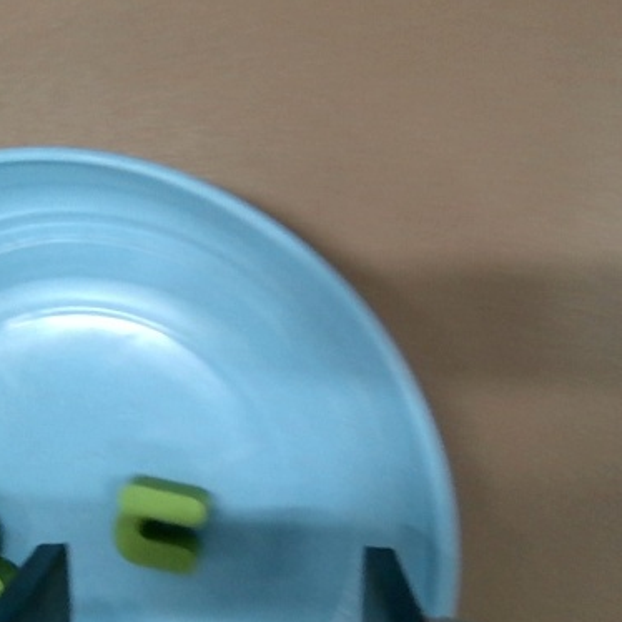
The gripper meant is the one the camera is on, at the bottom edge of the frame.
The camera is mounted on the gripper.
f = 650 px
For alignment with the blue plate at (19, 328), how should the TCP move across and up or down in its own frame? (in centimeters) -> left 5.5 centimeters, up 6.7 centimeters
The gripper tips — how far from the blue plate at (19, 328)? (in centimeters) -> 8.9 centimeters
